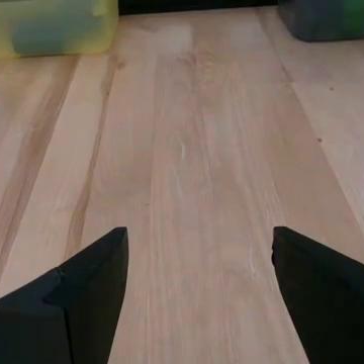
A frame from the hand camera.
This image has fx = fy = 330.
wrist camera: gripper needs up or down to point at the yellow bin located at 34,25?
up

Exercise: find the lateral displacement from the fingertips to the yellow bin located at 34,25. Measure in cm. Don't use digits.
sixteen centimetres to the left

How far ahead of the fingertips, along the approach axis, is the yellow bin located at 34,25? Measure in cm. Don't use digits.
thirty-two centimetres

